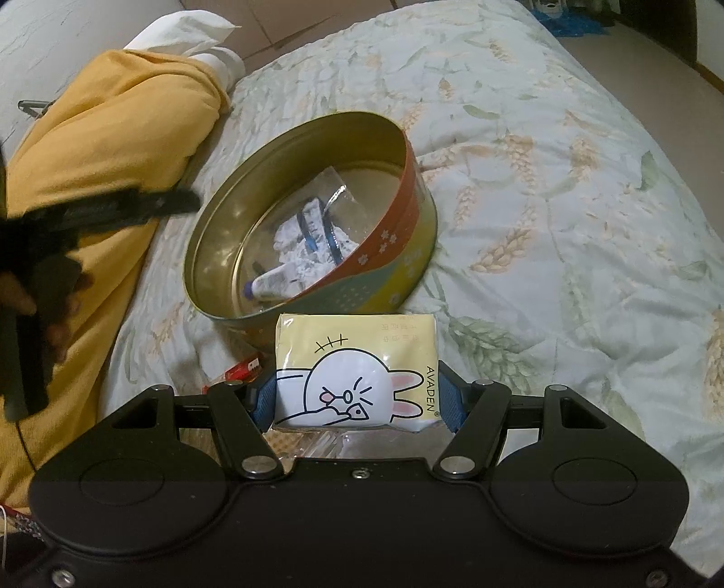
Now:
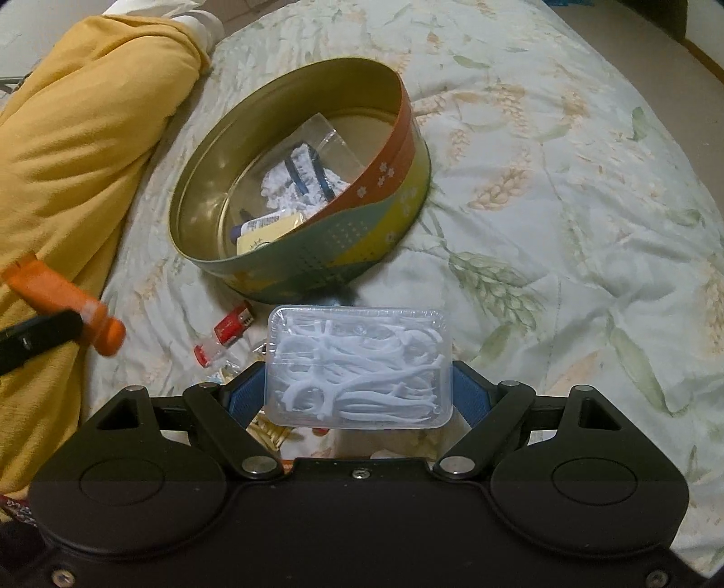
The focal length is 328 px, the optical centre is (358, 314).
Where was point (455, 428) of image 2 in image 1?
hidden
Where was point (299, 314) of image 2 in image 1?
moved
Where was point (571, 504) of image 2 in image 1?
on the gripper
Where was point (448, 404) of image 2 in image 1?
hidden
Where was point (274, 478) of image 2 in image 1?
on the gripper
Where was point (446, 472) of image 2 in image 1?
on the gripper
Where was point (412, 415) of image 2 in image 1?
hidden
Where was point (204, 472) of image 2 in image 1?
on the gripper
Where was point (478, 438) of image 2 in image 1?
on the gripper
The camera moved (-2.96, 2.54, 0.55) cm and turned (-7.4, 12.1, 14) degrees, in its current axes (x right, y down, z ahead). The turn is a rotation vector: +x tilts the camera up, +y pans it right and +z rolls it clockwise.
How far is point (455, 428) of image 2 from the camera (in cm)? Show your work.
Match in image 1: hidden, so can't triangulate
Depth ~ 16.4 cm
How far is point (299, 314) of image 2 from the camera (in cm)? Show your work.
Match in image 1: it moved, so can't triangulate
Depth ~ 12.8 cm
